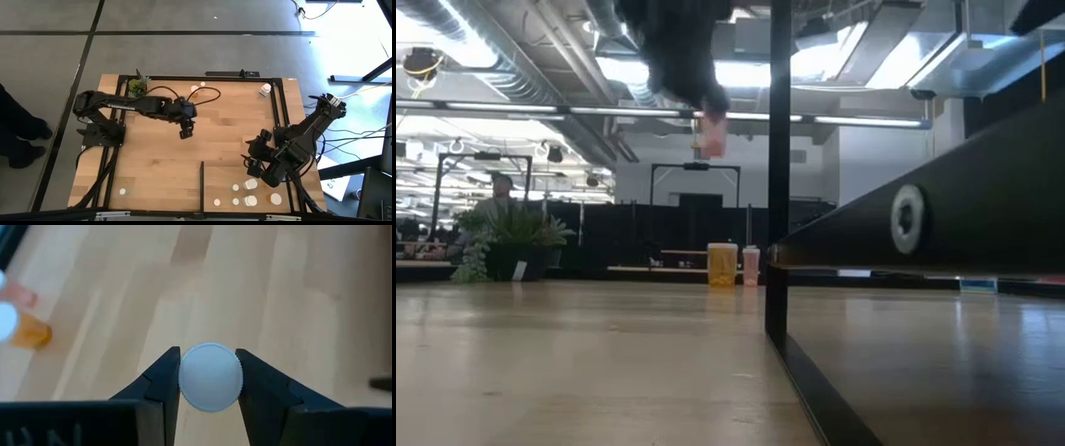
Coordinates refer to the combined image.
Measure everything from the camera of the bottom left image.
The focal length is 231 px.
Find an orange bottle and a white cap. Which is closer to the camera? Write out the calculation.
Orange bottle: at (20, 328), depth ≈ 25.4 cm
White cap: at (208, 378), depth ≈ 8.9 cm
Compare the depths: 8.9 < 25.4
Answer: white cap
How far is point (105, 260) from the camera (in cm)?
34.0
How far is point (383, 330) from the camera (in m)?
0.283
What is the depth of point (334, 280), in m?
0.308
